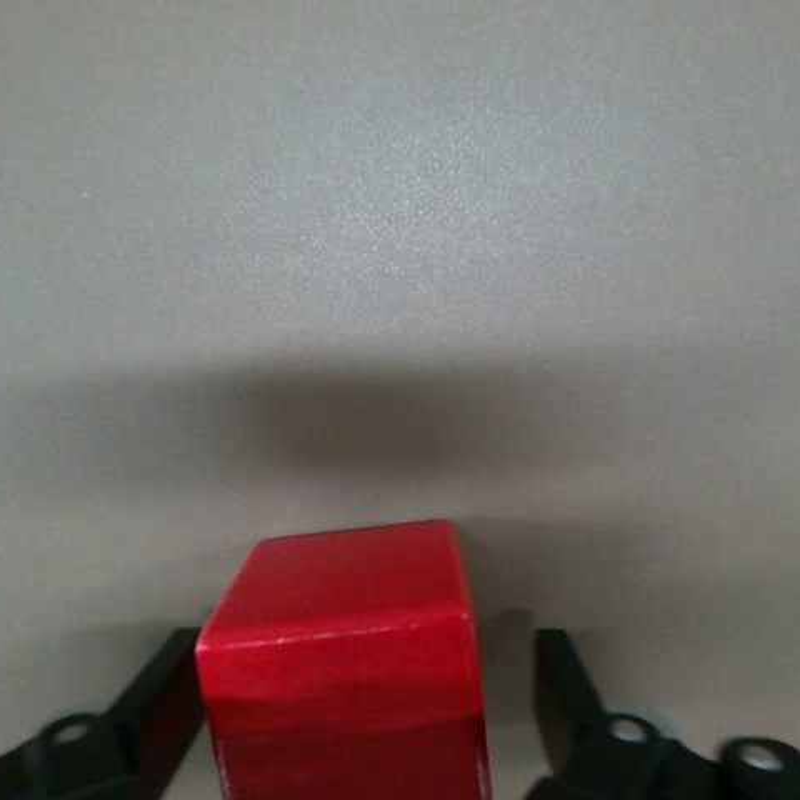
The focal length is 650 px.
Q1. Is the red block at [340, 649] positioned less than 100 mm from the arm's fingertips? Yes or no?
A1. yes

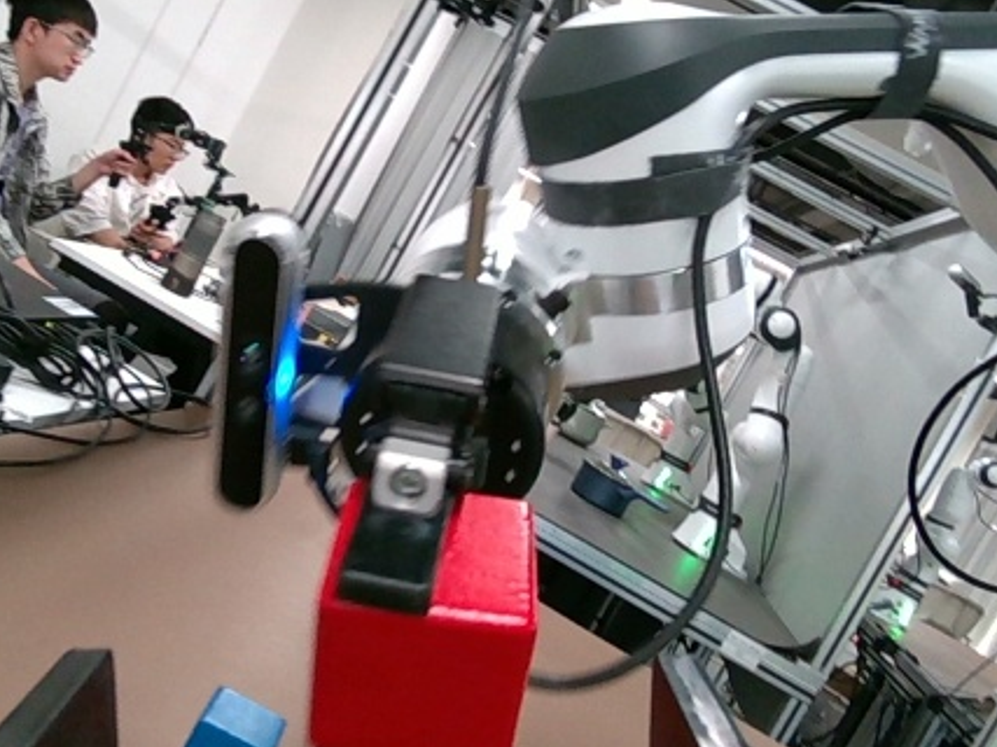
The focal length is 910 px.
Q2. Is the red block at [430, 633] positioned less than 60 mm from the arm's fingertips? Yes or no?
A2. no

